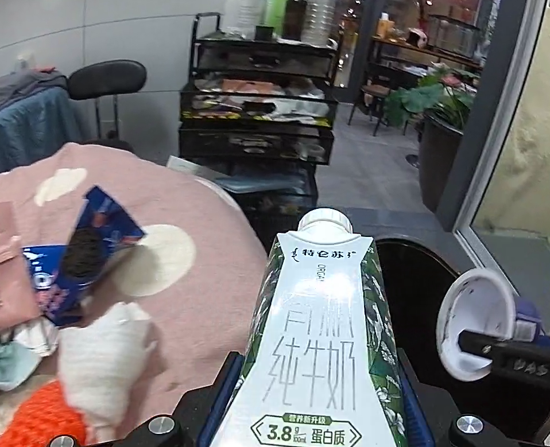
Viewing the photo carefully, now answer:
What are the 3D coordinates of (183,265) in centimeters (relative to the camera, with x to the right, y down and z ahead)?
(-6.7, 2.9, 25.0)

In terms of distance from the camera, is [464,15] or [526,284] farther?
[464,15]

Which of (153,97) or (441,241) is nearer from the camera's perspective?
(153,97)

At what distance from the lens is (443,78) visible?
6.784 ft

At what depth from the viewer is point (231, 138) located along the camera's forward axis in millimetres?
718

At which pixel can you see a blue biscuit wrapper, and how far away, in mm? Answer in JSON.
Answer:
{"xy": [85, 257], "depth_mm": 206}

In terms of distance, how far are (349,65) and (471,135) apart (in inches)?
119.92

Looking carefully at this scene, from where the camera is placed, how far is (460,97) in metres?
1.936

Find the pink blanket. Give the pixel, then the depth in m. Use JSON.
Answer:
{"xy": [178, 182], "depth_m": 0.357}

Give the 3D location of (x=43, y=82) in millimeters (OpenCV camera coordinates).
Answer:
(-780, -491, 927)

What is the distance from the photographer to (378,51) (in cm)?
370.9

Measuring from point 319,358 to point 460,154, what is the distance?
1.724m

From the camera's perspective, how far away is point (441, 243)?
157.3cm

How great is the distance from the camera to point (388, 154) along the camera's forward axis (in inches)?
112.17

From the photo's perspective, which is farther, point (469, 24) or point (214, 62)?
point (469, 24)

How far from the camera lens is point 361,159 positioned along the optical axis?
267.6 centimetres

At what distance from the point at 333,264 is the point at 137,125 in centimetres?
135.1

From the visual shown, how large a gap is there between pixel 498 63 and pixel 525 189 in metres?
0.671

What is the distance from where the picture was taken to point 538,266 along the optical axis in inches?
54.47
